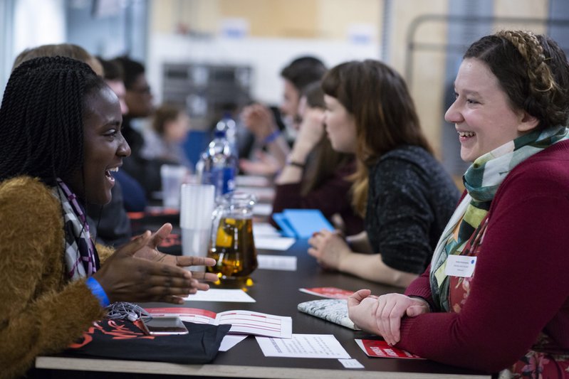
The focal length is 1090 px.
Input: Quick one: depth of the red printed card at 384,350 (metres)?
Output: 1.96 metres
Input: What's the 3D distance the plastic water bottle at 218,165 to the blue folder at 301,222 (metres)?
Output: 0.51 metres
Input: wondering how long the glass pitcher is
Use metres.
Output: 0.19 metres
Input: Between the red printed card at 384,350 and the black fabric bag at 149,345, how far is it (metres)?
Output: 0.42 metres
